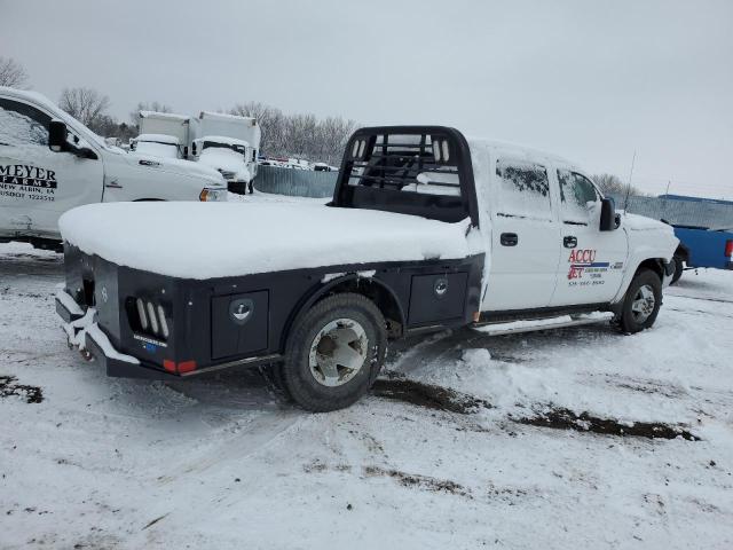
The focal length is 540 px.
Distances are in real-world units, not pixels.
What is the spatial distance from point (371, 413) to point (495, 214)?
1978mm

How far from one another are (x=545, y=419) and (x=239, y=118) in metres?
20.3

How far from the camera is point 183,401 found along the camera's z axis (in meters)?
3.62

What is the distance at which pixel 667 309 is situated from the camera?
26.1 feet

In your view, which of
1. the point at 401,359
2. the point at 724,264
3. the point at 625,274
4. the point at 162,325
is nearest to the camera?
the point at 162,325

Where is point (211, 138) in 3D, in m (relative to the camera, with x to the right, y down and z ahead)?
(-5.85, -5.16, 20.20)

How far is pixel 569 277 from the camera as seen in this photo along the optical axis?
5.30 meters

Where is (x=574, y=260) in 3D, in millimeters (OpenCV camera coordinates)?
(2046, -141, 5277)

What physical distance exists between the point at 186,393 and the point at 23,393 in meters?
1.01

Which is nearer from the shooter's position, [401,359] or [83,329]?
[83,329]

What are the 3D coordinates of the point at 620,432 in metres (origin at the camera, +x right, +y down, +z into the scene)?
(1.77, 1.10, 3.75)

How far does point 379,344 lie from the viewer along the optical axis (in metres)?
3.75

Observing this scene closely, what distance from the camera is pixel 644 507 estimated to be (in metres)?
2.86

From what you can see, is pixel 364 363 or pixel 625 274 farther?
pixel 625 274

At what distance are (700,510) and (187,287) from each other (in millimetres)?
2968

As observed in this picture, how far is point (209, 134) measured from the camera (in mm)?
21172

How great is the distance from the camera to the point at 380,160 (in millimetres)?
5332

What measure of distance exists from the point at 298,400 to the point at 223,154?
17.8m

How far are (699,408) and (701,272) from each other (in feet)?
35.1

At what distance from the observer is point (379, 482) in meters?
2.87

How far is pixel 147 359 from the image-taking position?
297 centimetres

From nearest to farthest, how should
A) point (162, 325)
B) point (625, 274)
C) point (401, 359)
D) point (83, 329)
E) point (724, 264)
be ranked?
point (162, 325)
point (83, 329)
point (401, 359)
point (625, 274)
point (724, 264)

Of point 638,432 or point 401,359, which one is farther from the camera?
point 401,359
